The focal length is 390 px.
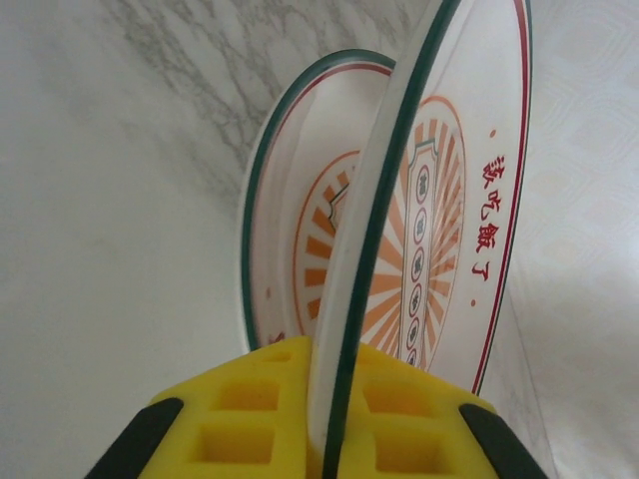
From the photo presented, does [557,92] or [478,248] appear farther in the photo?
[557,92]

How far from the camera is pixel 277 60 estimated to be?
164 mm

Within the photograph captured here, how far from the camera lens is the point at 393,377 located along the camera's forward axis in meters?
0.072

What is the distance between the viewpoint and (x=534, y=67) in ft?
0.905

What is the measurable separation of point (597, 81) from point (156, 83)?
0.281 m

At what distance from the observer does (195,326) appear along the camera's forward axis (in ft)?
0.414

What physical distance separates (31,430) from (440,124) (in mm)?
144

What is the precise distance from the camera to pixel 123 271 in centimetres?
11.1

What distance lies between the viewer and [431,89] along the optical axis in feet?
0.389

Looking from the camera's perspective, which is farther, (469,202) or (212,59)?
(469,202)

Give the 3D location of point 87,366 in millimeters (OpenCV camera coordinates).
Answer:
(-61, 34, 102)

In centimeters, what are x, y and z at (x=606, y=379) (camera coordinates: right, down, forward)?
(27.6, 13.6, 37.0)

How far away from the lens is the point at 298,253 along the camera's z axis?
149 millimetres

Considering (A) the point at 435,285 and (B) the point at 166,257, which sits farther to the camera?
(A) the point at 435,285

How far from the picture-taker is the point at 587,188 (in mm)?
296

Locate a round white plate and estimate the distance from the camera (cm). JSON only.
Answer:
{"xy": [439, 199], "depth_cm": 15.0}

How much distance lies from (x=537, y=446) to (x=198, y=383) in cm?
47.7

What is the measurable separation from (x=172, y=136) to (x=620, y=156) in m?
0.301
